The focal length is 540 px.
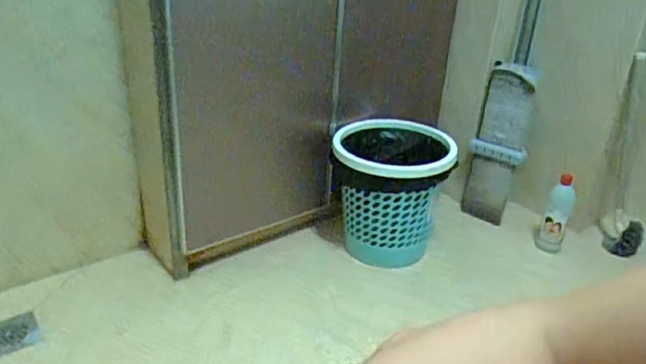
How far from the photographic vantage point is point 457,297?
1.28m

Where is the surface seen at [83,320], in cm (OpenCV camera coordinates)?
(-46.7, 27.0, 105.6)

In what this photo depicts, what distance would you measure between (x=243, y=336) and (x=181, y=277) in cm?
21.7

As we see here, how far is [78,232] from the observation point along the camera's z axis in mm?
1186

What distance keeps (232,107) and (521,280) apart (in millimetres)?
798

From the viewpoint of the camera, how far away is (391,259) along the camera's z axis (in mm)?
1215

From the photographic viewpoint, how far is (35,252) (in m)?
1.17

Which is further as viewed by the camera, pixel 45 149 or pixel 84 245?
pixel 84 245

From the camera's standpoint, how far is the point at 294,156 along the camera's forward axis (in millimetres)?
1103

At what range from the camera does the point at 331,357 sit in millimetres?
1037

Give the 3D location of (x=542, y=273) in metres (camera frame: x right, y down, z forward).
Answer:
(0.528, 0.221, 1.304)

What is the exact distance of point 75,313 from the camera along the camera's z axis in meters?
1.07

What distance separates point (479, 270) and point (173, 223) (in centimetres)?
70.4

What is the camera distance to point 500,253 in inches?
50.68

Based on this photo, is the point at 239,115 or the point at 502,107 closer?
the point at 239,115

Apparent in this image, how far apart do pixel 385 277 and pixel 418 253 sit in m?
0.10

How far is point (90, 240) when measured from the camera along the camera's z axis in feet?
3.91

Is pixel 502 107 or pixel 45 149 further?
pixel 502 107

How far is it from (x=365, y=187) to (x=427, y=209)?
0.460 ft

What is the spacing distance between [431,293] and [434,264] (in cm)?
7.6

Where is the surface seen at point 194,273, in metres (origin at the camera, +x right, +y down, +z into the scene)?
(-0.278, 0.196, 1.168)
